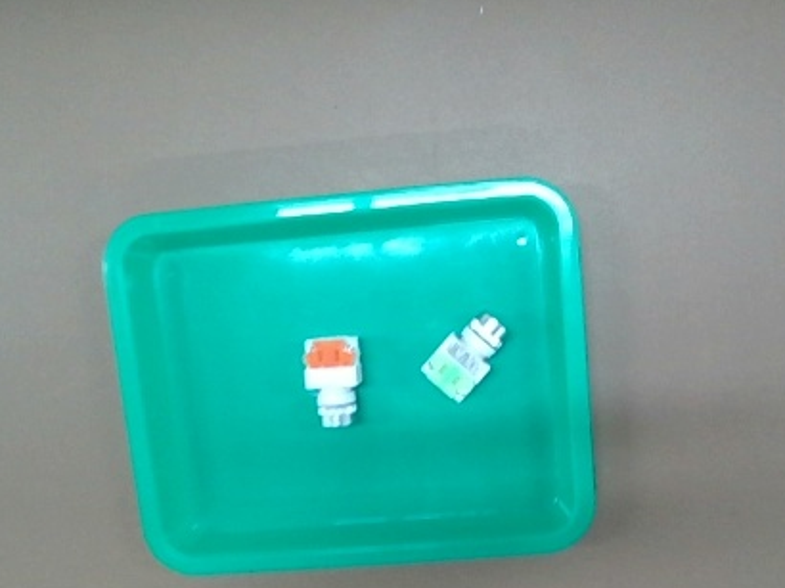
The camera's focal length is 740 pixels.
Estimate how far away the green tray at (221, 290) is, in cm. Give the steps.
Real size ~ 33.3 cm
Opposite edges: (123, 397), (587, 361)
Size in pixels = sqrt((587 - 123)**2 + (397 - 361)**2) = 465 px
Distance = focal length * real size / size in pixels = 740 * 33.3 / 465 = 53.0 cm
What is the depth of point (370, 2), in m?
0.511
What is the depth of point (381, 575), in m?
0.574
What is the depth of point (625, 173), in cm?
52.0
